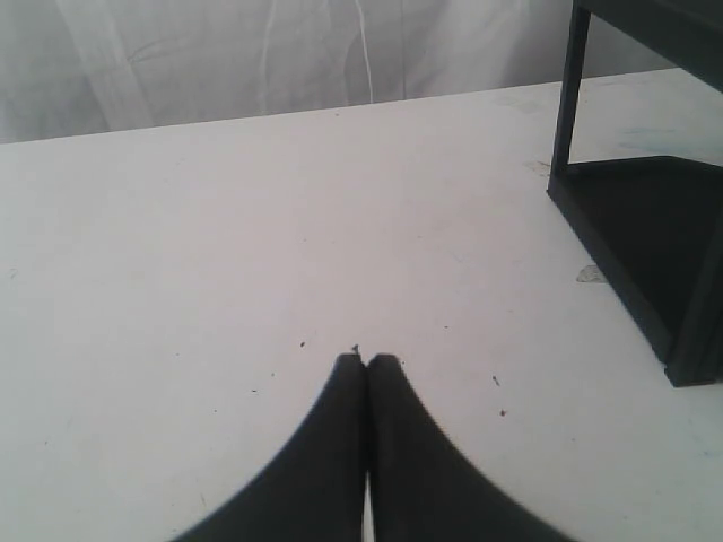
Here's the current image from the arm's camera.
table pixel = (x=226, y=226)
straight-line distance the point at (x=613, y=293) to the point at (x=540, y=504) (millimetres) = 194
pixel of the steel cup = Not in frame.
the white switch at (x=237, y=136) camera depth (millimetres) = No white switch in this image.
